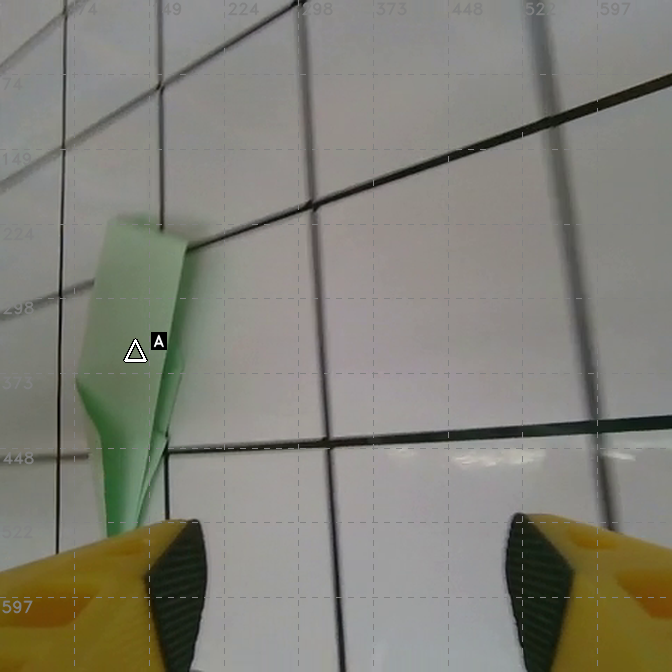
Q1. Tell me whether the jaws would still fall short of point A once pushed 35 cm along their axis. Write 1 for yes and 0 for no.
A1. 0

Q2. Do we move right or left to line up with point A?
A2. Left

